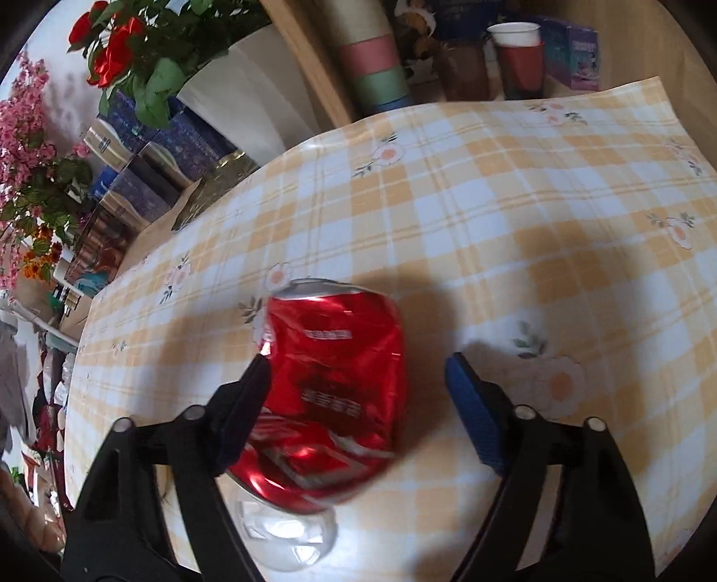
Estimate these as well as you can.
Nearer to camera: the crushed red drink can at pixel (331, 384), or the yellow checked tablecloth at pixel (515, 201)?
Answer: The crushed red drink can.
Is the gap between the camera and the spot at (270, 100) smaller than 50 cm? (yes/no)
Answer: Yes.
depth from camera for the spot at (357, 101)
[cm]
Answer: 26.4 cm.
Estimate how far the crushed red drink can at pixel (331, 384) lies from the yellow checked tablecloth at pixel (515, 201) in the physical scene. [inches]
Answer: 6.2 in.
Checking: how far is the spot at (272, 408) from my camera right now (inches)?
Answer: 3.8 in.
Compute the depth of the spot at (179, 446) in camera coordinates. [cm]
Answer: 5.2 cm.
